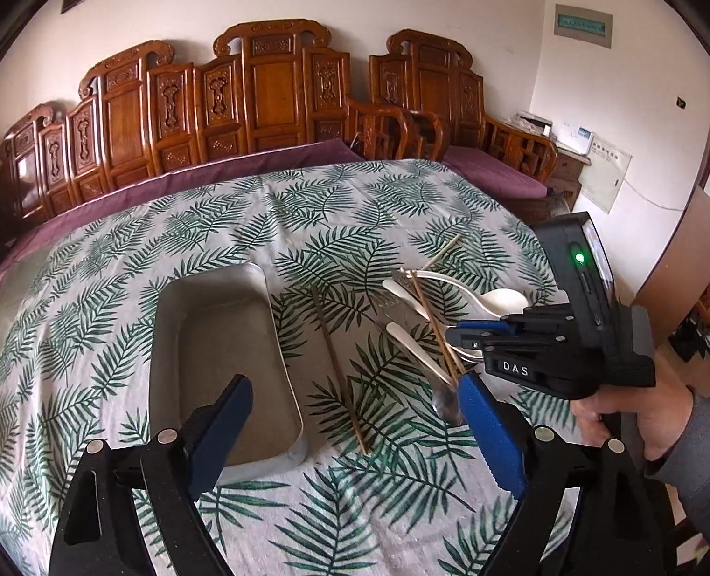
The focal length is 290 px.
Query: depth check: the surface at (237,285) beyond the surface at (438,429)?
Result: Yes.
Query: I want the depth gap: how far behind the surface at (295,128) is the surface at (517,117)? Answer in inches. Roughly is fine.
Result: ~12 in.
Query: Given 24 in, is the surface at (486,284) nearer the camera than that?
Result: Yes.
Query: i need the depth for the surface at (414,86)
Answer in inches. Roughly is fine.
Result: ~46 in.
